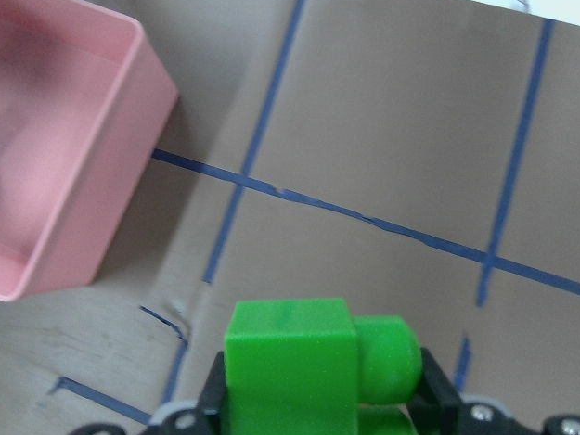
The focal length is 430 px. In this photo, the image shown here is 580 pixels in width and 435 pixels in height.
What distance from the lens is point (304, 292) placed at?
0.397 metres

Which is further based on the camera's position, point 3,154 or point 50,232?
point 3,154

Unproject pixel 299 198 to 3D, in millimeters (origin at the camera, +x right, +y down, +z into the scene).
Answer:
(9, -19, 412)

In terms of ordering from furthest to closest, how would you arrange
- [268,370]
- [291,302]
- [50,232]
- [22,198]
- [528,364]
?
[22,198]
[528,364]
[50,232]
[291,302]
[268,370]

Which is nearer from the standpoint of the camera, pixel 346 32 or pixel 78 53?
pixel 346 32

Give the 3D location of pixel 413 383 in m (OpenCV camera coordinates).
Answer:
(0.037, 0.050, 0.129)

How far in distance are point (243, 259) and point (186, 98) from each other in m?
0.177

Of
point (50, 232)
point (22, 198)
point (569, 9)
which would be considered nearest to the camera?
point (50, 232)

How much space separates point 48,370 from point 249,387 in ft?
1.263

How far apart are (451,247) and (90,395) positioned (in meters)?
0.365

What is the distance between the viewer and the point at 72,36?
0.436m

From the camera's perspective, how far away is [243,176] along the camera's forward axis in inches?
16.65

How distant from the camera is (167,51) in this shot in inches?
17.90

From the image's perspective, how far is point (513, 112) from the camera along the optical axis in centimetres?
39.9

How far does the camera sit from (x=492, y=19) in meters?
0.414

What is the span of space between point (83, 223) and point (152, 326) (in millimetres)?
117

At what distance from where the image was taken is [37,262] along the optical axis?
33.0 cm

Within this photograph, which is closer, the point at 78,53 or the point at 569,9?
the point at 569,9

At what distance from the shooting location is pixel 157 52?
0.456 metres

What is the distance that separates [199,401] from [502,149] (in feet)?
1.219

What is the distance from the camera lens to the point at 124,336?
414 millimetres

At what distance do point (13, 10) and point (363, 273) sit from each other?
0.440 m

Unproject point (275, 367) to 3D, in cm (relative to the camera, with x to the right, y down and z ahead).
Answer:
(-0.4, 4.2, 12.2)
